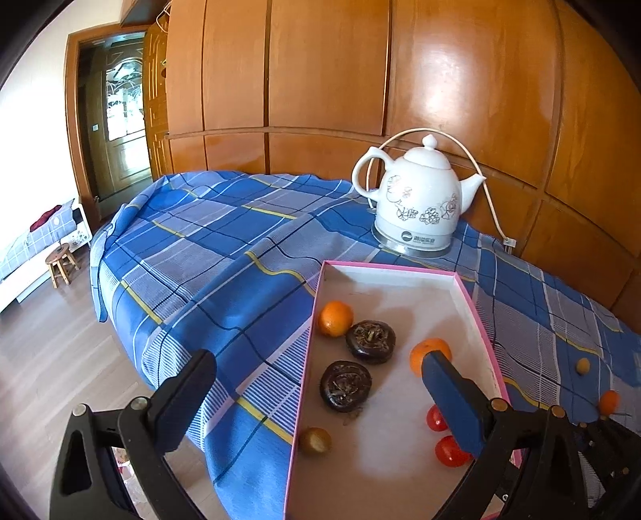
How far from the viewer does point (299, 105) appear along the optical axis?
553mm

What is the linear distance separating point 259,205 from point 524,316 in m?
0.563

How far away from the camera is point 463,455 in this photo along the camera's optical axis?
128mm

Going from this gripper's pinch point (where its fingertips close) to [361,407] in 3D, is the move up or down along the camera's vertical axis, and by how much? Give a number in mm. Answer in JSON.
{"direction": "down", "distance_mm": 76}

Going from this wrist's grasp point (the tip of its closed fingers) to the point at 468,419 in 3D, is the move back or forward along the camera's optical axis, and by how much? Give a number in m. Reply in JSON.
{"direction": "back", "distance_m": 0.069}

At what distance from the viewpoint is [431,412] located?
16.7 cm

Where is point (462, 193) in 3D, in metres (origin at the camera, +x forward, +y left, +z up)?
(0.342, -0.241, 0.143)

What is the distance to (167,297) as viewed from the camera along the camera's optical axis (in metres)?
0.289

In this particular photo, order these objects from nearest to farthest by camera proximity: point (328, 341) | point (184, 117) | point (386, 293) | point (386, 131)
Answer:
point (328, 341) < point (386, 293) < point (386, 131) < point (184, 117)

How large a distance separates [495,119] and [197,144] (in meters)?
1.067

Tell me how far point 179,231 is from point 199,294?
0.244 meters

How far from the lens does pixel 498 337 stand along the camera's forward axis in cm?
24.4

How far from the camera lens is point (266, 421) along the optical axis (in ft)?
0.585

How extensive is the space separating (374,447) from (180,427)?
0.512ft

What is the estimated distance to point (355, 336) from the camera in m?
0.226

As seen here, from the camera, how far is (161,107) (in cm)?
140.8

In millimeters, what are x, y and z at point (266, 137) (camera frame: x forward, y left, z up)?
(670, 163, 448)

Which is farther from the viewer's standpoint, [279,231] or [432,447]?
[279,231]

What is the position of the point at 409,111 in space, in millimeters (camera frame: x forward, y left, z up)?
(422, -200, 370)

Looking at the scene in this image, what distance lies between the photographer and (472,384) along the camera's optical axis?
0.245 feet

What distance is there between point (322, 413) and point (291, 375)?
48 millimetres

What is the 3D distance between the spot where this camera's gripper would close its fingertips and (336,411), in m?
0.088

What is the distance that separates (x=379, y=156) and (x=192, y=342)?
37.9cm

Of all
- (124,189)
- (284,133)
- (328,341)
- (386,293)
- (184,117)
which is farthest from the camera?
(124,189)

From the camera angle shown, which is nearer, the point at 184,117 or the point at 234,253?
the point at 234,253

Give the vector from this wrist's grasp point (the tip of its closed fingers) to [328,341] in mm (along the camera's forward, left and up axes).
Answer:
(112, -11, -28)

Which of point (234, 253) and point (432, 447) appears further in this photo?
point (234, 253)
